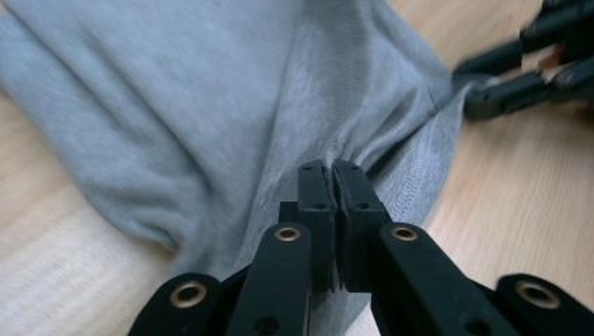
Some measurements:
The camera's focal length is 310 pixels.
1. Please tell me the depth of the surface at x=572, y=67 as seen from the camera.
(A) 163 millimetres
(B) 251 millimetres
A
2. how far apart the surface at x=202, y=129 and the surface at x=42, y=254
(A) 79 millimetres
(B) 45 millimetres
A
3. How far is the surface at x=252, y=126 from me, looking through this camera?
(A) 74 millimetres
(B) 160 millimetres
B
